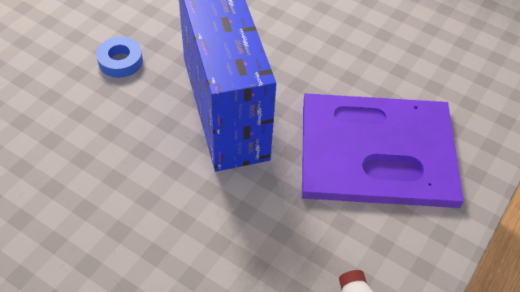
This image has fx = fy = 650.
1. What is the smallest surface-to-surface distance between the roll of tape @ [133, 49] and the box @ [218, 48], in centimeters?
6.1 centimeters
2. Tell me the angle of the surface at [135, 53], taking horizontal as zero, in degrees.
0 degrees
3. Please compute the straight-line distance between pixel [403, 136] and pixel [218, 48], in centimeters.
28.7 centimeters
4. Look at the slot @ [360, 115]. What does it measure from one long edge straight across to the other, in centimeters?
2.9 centimeters
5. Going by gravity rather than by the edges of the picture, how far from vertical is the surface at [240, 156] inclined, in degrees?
0 degrees
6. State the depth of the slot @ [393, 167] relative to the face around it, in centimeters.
1.4 centimeters
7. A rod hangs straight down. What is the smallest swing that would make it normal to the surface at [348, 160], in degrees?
0 degrees
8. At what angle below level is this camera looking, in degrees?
53 degrees
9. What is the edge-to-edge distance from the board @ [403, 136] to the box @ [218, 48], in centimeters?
4.3 centimeters
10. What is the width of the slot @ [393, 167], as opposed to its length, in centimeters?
4.1 centimeters
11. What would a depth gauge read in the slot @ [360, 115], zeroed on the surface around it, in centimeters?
0.5 centimeters
